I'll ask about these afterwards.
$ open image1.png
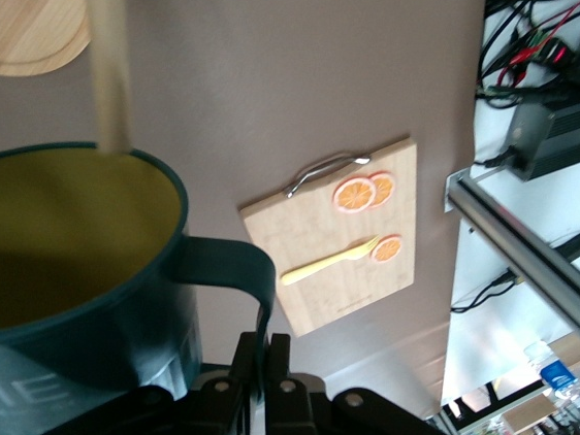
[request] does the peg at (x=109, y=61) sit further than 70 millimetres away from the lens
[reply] yes
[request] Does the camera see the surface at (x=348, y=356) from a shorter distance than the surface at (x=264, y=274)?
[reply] no
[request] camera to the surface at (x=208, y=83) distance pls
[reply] about 377 millimetres
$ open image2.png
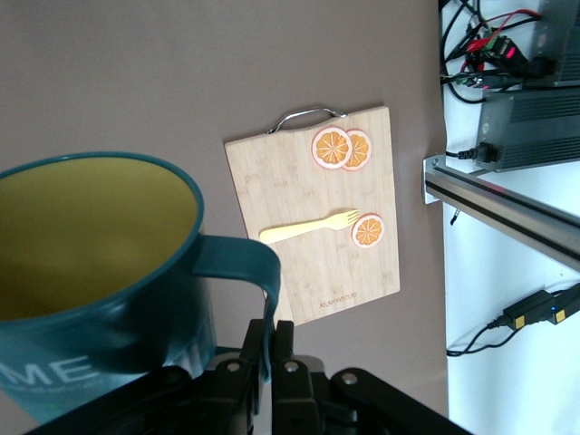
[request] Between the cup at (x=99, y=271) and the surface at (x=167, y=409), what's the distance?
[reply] about 85 millimetres
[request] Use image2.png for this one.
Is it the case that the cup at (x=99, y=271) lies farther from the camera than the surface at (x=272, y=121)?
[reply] no
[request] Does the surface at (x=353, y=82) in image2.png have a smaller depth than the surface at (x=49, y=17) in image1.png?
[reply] no
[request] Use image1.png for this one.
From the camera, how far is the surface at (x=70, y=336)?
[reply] about 95 millimetres
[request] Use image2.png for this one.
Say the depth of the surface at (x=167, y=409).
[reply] about 105 millimetres
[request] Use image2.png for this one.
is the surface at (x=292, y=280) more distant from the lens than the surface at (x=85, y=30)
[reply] yes
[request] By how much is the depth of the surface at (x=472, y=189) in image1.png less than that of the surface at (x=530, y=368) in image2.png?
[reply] 304 millimetres
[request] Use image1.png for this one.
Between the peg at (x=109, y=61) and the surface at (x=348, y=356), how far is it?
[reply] about 884 millimetres
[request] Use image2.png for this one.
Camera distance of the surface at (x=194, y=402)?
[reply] about 96 millimetres
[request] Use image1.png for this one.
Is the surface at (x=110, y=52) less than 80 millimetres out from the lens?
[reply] no
